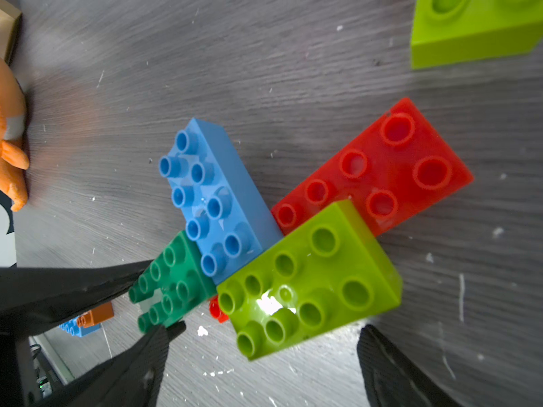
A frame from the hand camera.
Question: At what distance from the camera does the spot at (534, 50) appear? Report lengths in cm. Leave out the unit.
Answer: 7.3

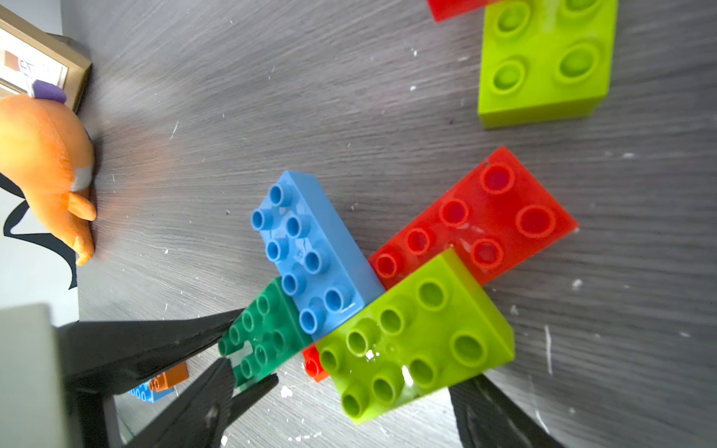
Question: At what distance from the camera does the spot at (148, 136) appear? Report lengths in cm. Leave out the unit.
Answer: 28.7

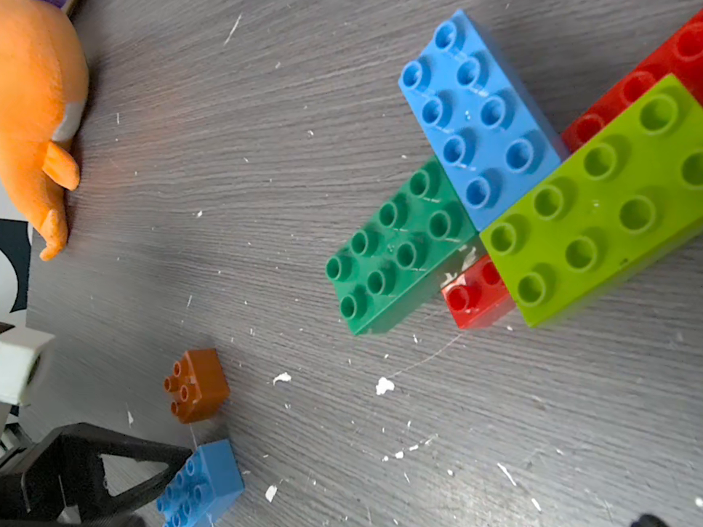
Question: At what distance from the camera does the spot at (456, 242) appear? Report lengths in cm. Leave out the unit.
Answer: 15.8

